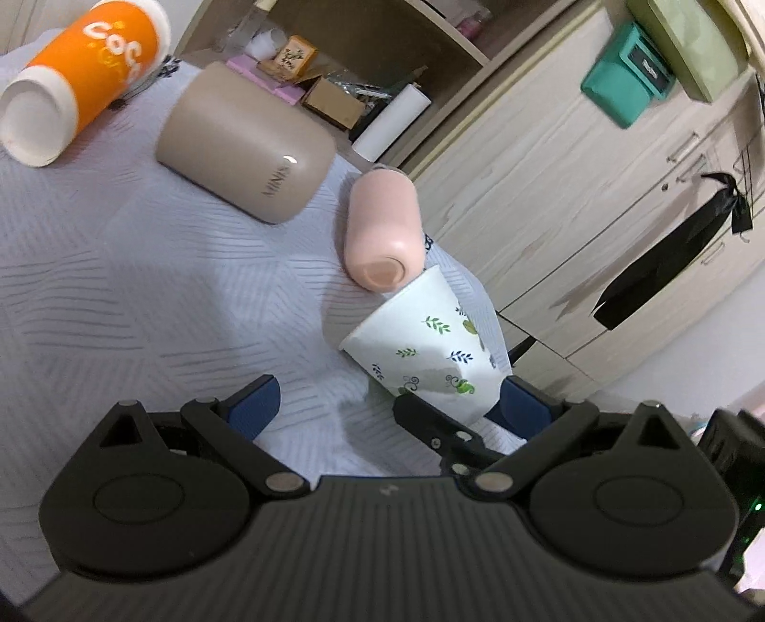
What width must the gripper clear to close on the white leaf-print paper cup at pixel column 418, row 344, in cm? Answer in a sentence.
The breadth of the white leaf-print paper cup at pixel column 418, row 344 is about 5.4 cm.
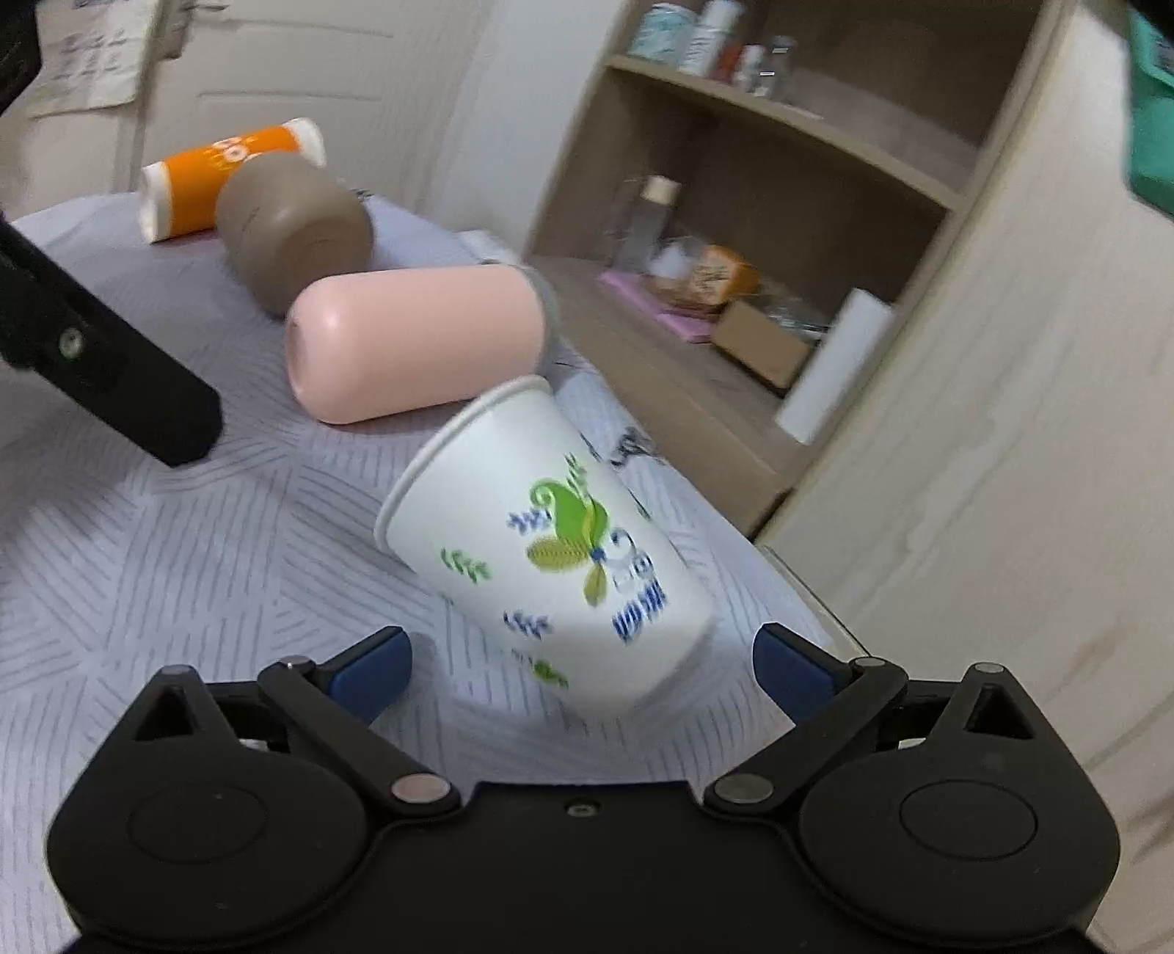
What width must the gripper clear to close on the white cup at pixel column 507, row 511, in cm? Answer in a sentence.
The breadth of the white cup at pixel column 507, row 511 is about 5.1 cm.
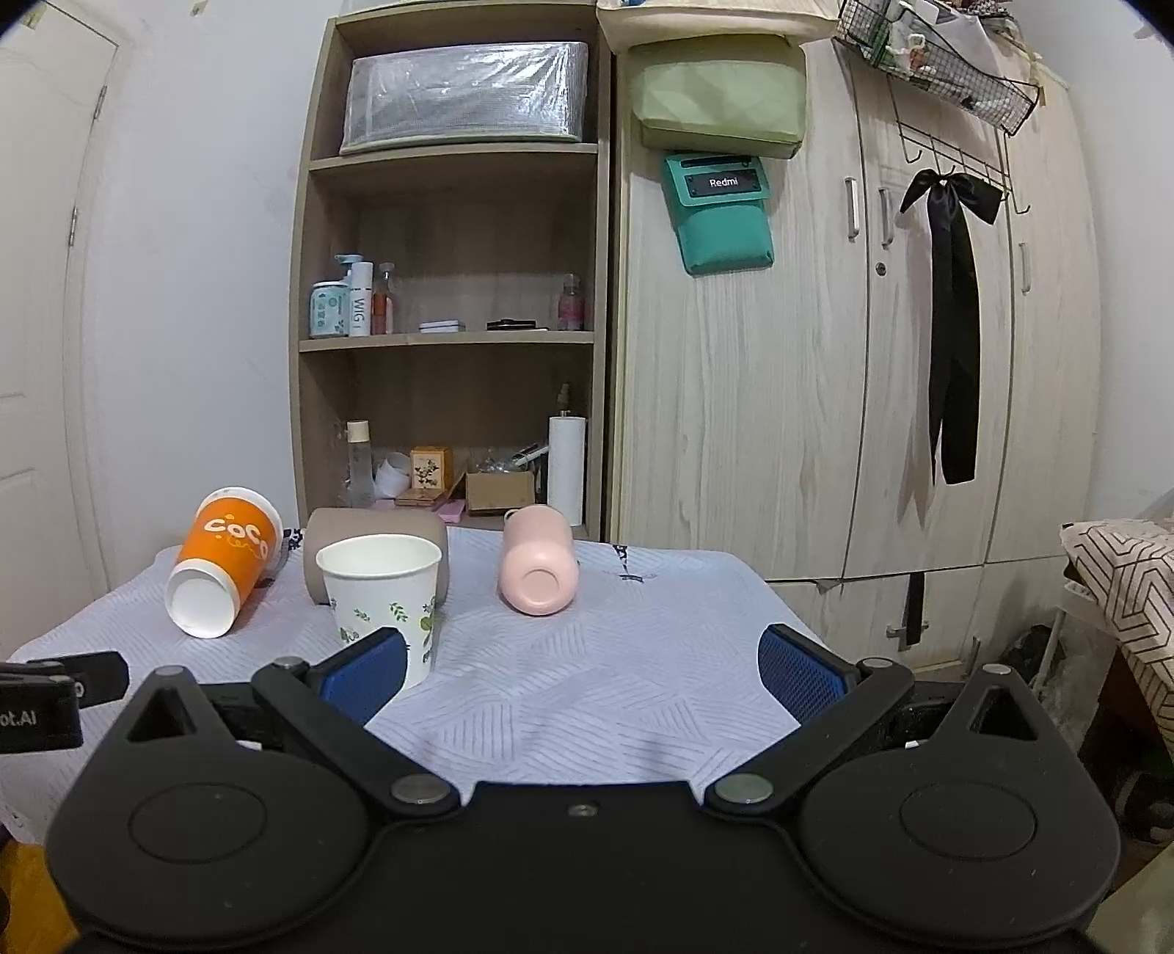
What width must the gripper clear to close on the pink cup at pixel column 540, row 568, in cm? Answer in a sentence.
The breadth of the pink cup at pixel column 540, row 568 is about 5.4 cm.
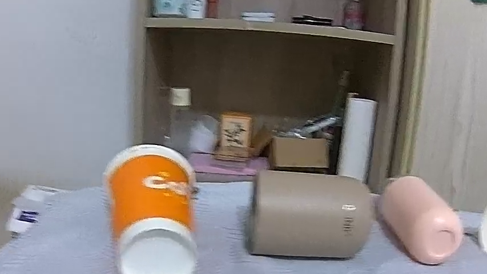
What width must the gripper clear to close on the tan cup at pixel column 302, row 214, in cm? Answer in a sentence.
The breadth of the tan cup at pixel column 302, row 214 is about 7.2 cm.
